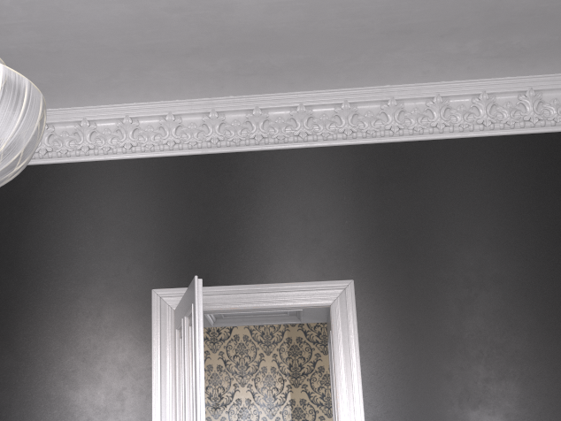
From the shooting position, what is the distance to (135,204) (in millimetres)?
5614

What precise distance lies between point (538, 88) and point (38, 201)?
3.67 meters

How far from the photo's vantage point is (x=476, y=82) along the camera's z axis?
5.71m

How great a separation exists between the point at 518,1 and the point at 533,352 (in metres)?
2.22

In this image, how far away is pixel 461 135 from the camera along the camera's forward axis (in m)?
5.68

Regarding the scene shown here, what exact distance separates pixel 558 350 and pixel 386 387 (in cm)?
114

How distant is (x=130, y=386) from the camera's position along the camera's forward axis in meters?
5.23

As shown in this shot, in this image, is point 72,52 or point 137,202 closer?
point 72,52

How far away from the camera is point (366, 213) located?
5550 millimetres

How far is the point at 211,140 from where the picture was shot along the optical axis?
5678 mm

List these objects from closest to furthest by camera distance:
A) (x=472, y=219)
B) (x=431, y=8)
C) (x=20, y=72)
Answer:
(x=431, y=8), (x=20, y=72), (x=472, y=219)

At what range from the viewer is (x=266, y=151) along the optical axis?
5.71m

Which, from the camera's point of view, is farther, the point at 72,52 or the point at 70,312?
the point at 70,312

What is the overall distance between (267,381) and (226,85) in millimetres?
9187

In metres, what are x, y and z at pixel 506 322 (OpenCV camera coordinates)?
(1.48, 0.74, 5.31)

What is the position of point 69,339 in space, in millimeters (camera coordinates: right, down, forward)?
(-1462, 893, 5333)

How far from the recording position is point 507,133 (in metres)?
5.68

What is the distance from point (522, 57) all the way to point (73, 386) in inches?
148

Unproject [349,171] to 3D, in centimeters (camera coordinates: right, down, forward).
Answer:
(48, -28, 565)

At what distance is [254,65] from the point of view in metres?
5.28

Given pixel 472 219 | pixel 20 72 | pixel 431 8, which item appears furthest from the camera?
pixel 472 219

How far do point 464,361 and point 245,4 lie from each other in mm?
2677

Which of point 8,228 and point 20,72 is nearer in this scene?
point 20,72
